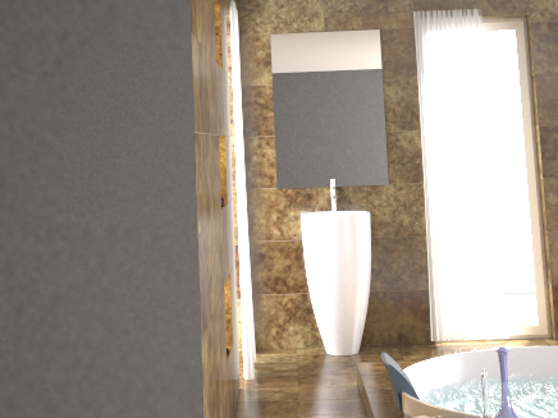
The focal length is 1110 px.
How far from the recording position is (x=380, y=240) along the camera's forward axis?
782cm

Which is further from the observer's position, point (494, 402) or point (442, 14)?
point (442, 14)

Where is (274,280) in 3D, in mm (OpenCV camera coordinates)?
(-35, 469, 7838)

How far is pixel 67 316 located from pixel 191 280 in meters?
0.45

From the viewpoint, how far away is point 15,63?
3.96 meters

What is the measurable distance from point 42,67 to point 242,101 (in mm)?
3868

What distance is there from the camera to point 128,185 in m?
3.98

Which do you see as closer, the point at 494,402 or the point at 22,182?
the point at 22,182

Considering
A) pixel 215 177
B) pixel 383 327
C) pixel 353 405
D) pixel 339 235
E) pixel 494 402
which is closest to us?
pixel 215 177

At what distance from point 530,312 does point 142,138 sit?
5.93 m

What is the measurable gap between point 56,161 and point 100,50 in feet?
1.40

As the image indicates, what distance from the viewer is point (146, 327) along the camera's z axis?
4.01m

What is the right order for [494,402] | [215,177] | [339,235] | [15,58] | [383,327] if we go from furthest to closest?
1. [383,327]
2. [339,235]
3. [494,402]
4. [215,177]
5. [15,58]

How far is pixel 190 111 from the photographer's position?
13.0 feet

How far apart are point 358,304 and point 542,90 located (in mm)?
1951

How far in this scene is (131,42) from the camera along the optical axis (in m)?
3.95

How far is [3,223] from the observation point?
3.99m

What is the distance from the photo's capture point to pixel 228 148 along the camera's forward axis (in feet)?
20.6

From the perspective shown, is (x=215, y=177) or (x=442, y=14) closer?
(x=215, y=177)

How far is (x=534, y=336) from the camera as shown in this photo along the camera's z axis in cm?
798

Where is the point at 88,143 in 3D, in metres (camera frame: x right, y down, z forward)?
(-0.68, -0.23, 3.97)

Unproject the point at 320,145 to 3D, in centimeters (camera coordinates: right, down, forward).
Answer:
(29, -45, 777)

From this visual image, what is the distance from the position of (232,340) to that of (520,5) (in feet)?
10.8
